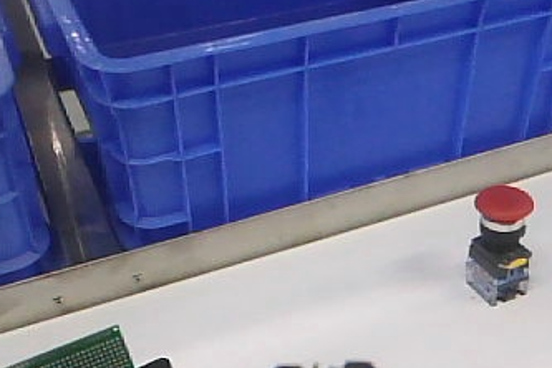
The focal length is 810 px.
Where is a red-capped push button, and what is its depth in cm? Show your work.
Location: (508, 204)
Edges: (474, 205), (532, 205)
Size in pixels = 532 − 474 = 58 px
Real size ≈ 3.6 cm
Distance from the camera = focal length × real size / size in pixels = 810 × 3.6 / 58 = 50.3 cm
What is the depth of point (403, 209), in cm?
64.0
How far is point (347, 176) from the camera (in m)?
0.611
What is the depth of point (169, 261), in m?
0.575
